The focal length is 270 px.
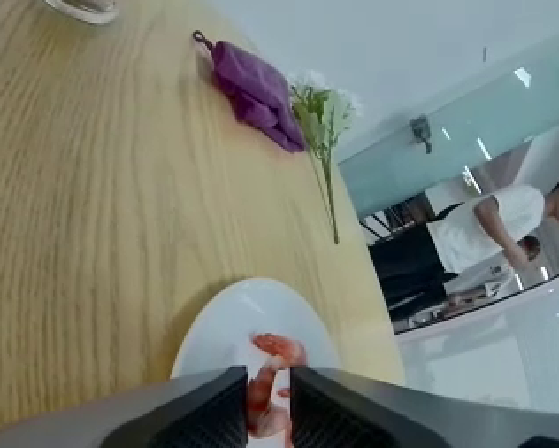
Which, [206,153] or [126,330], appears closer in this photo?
[126,330]

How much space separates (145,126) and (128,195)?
50 mm

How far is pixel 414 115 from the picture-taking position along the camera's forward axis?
1.100m

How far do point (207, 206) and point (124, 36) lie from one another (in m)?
0.137

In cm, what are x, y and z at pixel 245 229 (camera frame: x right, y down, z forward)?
(-2.3, 0.3, 17.7)

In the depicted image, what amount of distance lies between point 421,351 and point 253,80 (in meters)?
1.837

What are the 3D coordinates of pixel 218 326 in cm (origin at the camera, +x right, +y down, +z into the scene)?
(-2.7, 4.6, 11.3)

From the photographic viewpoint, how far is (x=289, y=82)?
15.47 inches

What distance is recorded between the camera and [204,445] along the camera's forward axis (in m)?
0.070

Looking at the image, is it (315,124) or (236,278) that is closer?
(236,278)

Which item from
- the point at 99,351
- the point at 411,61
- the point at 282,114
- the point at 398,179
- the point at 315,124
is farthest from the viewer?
the point at 398,179

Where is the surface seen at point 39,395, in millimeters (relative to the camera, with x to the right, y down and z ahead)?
(-70, 50, 52)

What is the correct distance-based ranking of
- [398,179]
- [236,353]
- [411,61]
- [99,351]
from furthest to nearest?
[398,179] > [411,61] > [236,353] > [99,351]

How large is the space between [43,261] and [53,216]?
0.017m

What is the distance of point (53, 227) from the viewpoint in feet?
0.252

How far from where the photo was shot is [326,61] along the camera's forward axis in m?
0.812

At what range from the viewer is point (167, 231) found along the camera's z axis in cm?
12.1

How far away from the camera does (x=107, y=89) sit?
12.0cm

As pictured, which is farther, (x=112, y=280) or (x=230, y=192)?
(x=230, y=192)

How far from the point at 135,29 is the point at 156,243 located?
171mm

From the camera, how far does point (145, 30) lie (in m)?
0.171

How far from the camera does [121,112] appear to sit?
124mm

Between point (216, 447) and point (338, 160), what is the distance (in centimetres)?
128.1
